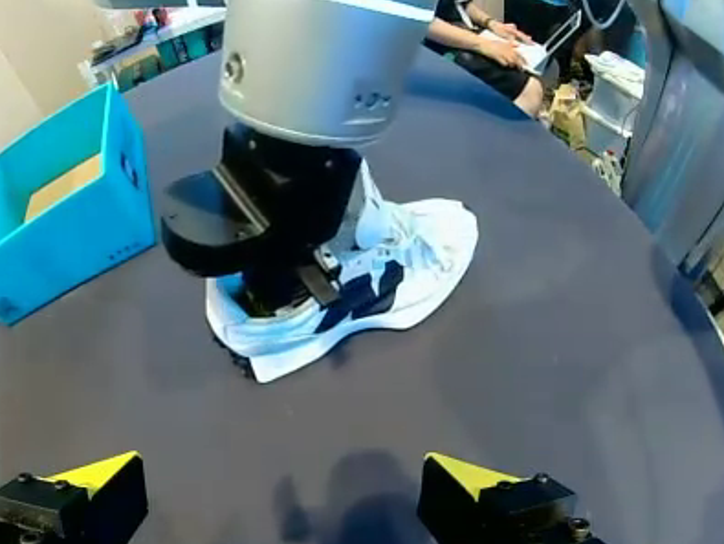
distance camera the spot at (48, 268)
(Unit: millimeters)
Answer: The spot at (48, 268) sits about 400 millimeters away.
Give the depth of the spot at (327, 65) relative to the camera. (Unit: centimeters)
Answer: 14.6 centimeters.
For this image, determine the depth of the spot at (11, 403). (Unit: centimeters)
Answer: Estimated at 34.3 centimeters.
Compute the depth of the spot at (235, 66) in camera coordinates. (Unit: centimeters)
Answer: The spot at (235, 66) sits about 15.3 centimeters away.
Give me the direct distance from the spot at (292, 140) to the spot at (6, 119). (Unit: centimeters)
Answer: Around 287.6 centimeters.
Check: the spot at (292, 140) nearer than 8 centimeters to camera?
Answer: No
